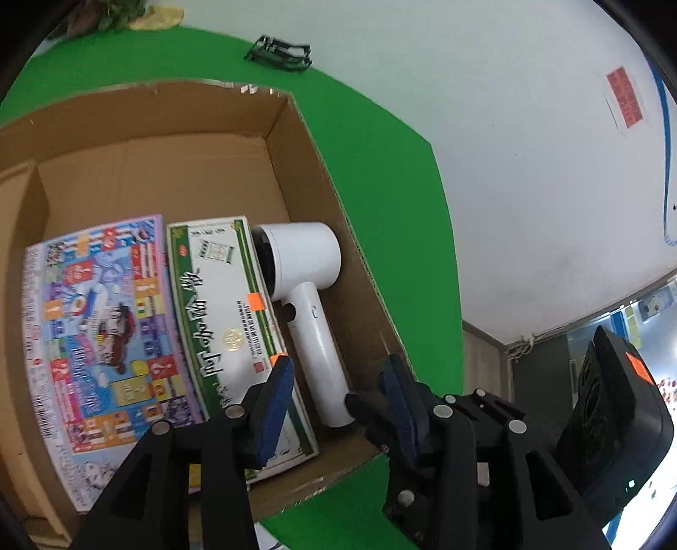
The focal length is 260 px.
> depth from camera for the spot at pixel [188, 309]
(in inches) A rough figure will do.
I'd say 6 inches.
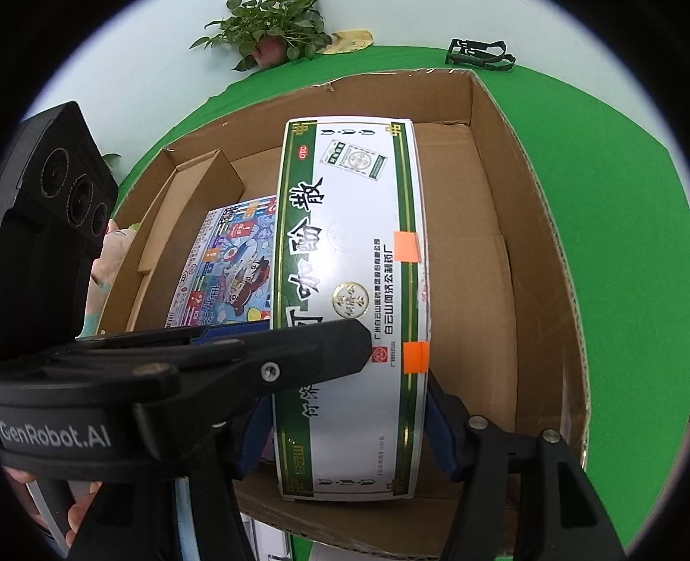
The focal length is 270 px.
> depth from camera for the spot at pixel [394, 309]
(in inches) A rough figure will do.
I'd say 4 inches.
